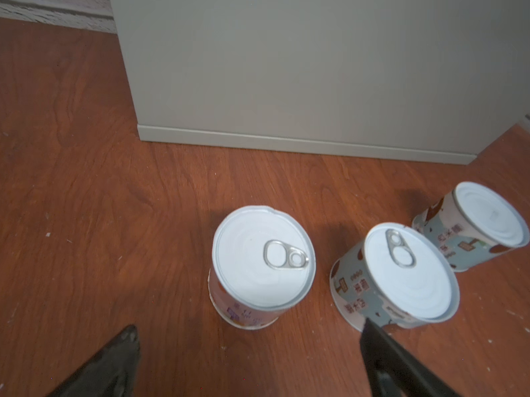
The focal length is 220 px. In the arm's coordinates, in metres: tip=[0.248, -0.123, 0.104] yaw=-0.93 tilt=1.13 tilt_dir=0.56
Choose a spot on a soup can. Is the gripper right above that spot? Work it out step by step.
Soup can: pixel (262, 273)
Where the gripper would land: (225, 361)
Offset right in the picture ≈ 0.015 m
Offset up in the picture ≈ 0.042 m
Picture right, in the arm's axes = (cos(yaw), sin(yaw)) = (cos(-0.93), sin(-0.93)) = (0.598, -0.802)
Picture up, in the arm's axes = (-sin(yaw), cos(yaw)) = (0.802, 0.598)
Move = offset right × picture right + offset up × picture up = 0.015 × (0.598, -0.802) + 0.042 × (0.802, 0.598) = (0.043, 0.013) m
Goal = tip + move = (0.248, -0.123) + (0.043, 0.013) = (0.291, -0.110) m
Distance to move = √(0.043² + 0.013²) = 0.045 m
Lined up (within 0.02 m)? 0.045 ≥ 0.02, so no
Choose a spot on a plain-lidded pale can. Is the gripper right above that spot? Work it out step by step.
Plain-lidded pale can: pixel (472, 224)
Where the gripper would land: (225, 361)
Offset right in the picture ≈ 0.230 m
Offset up in the picture ≈ 0.102 m
Picture right, in the arm's axes = (cos(yaw), sin(yaw)) = (cos(-0.93), sin(-0.93)) = (0.598, -0.802)
Picture up, in the arm's axes = (-sin(yaw), cos(yaw)) = (0.802, 0.598)
Move = offset right × picture right + offset up × picture up = 0.230 × (0.598, -0.802) + 0.102 × (0.802, 0.598) = (0.219, -0.123) m
Goal = tip + move = (0.248, -0.123) + (0.219, -0.123) = (0.467, -0.246) m
Distance to move = √(0.219² + (-0.123)²) = 0.251 m
Lined up (within 0.02 m)? 0.251 ≥ 0.02, so no
